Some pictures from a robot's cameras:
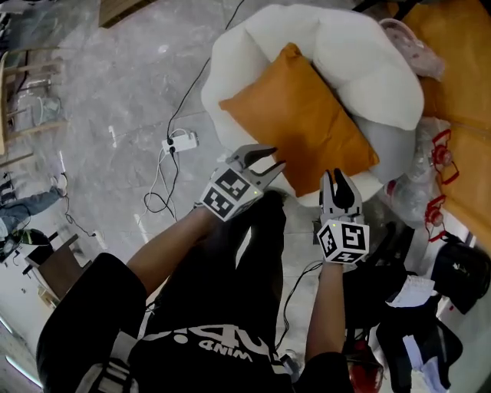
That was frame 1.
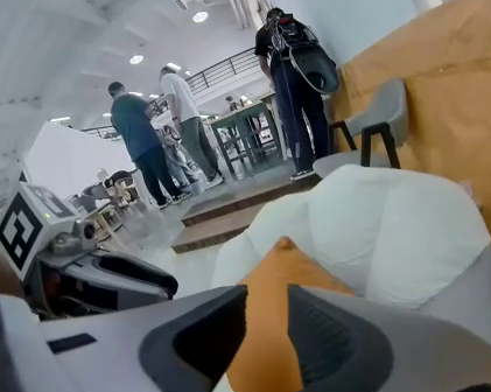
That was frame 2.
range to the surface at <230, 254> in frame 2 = 0.611 m
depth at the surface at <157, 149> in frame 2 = 2.048 m
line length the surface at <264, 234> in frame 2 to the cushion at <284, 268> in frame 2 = 0.198 m
